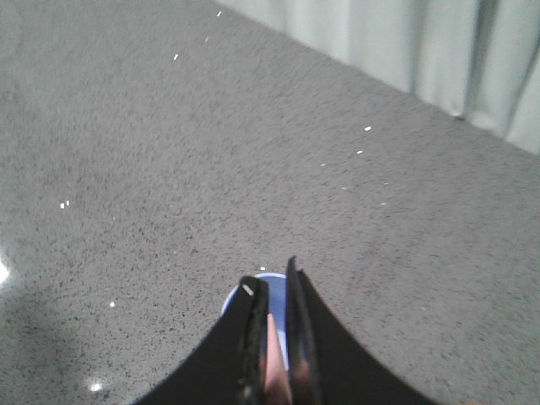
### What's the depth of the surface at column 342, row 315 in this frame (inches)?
17.2 inches.

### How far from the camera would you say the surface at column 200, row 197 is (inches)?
20.9 inches.

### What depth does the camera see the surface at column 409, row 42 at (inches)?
22.8 inches.

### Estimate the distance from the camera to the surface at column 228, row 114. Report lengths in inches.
24.4 inches.

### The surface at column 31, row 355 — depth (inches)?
16.6 inches.

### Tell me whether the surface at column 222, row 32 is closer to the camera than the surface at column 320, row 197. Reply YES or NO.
NO.

